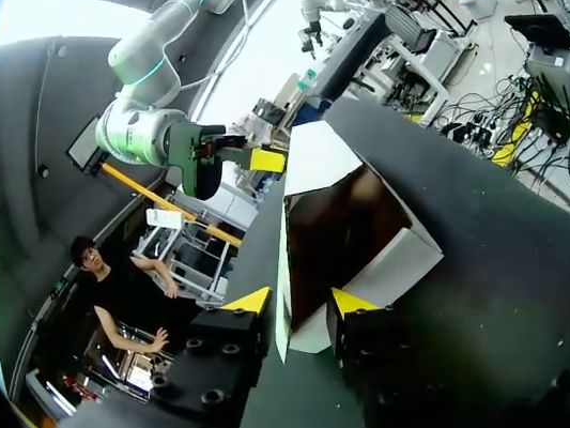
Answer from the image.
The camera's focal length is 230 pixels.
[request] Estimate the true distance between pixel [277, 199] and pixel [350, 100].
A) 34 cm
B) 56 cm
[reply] A) 34 cm
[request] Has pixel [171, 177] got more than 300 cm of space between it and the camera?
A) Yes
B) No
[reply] A) Yes
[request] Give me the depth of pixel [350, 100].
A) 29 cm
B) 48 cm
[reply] B) 48 cm
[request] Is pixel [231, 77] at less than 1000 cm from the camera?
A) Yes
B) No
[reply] A) Yes
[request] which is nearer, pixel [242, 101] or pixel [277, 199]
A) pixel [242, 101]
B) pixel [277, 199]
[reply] B) pixel [277, 199]
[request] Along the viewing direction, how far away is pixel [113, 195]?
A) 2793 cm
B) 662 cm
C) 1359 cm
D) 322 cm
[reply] D) 322 cm
